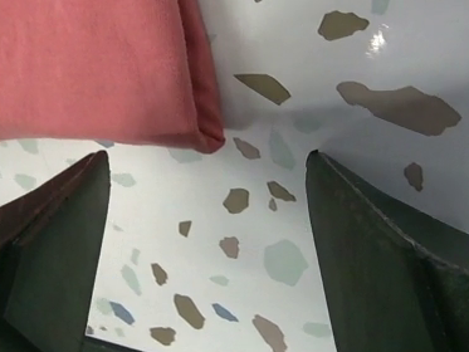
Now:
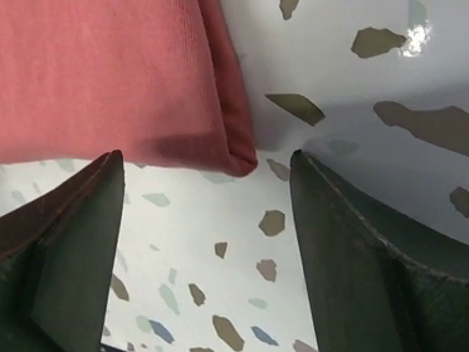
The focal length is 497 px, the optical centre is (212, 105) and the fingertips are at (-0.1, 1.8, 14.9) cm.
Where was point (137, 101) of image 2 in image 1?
[109, 77]
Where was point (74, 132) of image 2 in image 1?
[43, 109]
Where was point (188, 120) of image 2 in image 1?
[160, 98]
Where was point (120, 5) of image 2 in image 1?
out of view
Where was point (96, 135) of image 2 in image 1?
[65, 112]
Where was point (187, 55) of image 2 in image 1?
[162, 34]
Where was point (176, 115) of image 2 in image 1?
[148, 92]
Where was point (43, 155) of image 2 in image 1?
[8, 133]
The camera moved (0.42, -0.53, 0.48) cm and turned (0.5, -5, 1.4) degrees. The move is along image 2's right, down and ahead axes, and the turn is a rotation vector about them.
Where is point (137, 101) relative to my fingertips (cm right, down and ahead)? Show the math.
Same point in image 1: (109, 77)
Lens distortion: small
With the camera's turn undone = (109, 77) rotated by (-0.5, 5, -1.4) degrees = (153, 84)
Parallax in y = 84 − 101 = -17 px
Pixels from centre = 84 − 105 = -21 px
Depth = (focal length × move down − pixels from centre × move ahead) ÷ parallax = (497 × (-0.53) − (-21) × 0.48) ÷ (-17) = (-263.41 − (-10.08)) ÷ (-17) = -253.33 ÷ (-17) = 14.9 cm
Right of the camera = (x − centre x) × depth ÷ focal length = (137 − 212) × 14.9 ÷ 497 = -2.2 cm
Down from the camera = (y − centre y) × depth ÷ focal length = (101 − 105) × 14.9 ÷ 497 = -0.1 cm
From the fingertips = (right, down, depth) − fingertips = (-2.2, -0.1, 14.9) − (-0.1, 1.8, 14.9) = (-2.1, -1.9, 0.0) cm
Between the fingers? maybe
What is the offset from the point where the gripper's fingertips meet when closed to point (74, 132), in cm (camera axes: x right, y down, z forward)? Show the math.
Same point in image 1: (43, 109)
Lens distortion: small
With the camera's turn undone = (43, 109) rotated by (-0.5, 5, -1.4) degrees = (90, 117)
Parallax in x = 90 − 74 = 16 px
Pixels from centre = 90 − 212 = -122 px
Depth = (focal length × move right − pixels from centre × move ahead) ÷ parallax = (497 × 0.42 − (-122) × 0.48) ÷ 16 = (208.74 − (-58.56)) ÷ 16 = 267.3 ÷ 16 = 16.7 cm
Right of the camera = (x − centre x) × depth ÷ focal length = (74 − 212) × 16.7 ÷ 497 = -4.6 cm
Down from the camera = (y − centre y) × depth ÷ focal length = (132 − 105) × 16.7 ÷ 497 = 0.9 cm
From the fingertips = (right, down, depth) − fingertips = (-4.6, 0.9, 16.7) − (-0.1, 1.8, 14.9) = (-4.5, -0.9, 1.8) cm
Between the fingers? no
